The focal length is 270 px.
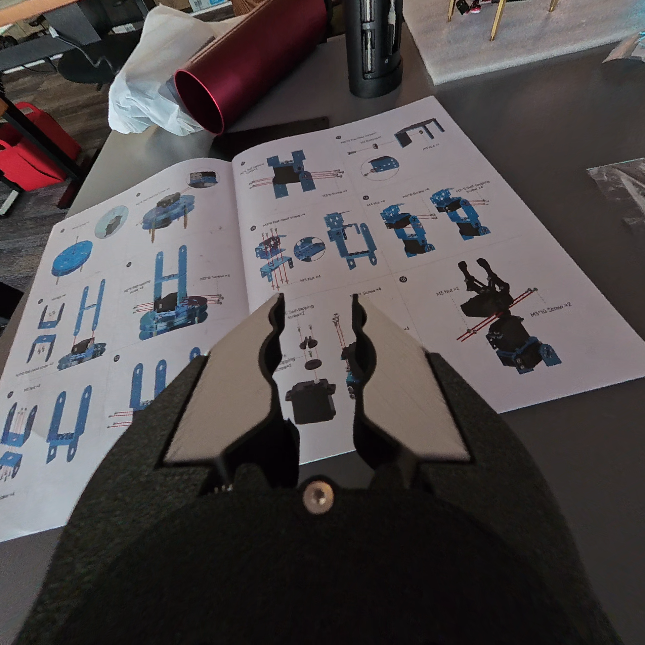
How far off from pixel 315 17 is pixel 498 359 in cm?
42.6

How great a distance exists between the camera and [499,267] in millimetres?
176

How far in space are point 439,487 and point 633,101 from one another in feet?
1.124

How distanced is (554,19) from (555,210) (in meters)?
0.260

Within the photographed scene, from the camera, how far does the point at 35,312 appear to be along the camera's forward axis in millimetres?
238

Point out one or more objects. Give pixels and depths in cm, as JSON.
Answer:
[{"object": "dark red tube", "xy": [251, 66], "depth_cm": 28.4}, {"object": "black cylinder", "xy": [375, 45], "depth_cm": 25.1}, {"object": "open assembly manual", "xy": [436, 223], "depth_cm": 19.9}]

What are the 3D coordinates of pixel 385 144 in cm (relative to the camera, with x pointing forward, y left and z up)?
(24.8, -5.8, 16.3)

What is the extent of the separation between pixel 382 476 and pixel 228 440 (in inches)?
1.44

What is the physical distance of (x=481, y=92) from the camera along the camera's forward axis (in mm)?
254

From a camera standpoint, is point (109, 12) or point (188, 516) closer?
point (188, 516)

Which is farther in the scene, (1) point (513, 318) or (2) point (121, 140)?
(2) point (121, 140)

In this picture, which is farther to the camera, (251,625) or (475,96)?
(475,96)

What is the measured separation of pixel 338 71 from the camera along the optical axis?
32.1 centimetres

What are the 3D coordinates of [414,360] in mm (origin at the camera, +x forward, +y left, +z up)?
(90, -31, -13)

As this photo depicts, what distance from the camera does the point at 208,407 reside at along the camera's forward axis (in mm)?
74

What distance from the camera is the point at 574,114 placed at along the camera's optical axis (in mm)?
220

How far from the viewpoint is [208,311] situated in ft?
0.630

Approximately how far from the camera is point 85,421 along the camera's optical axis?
17.9cm
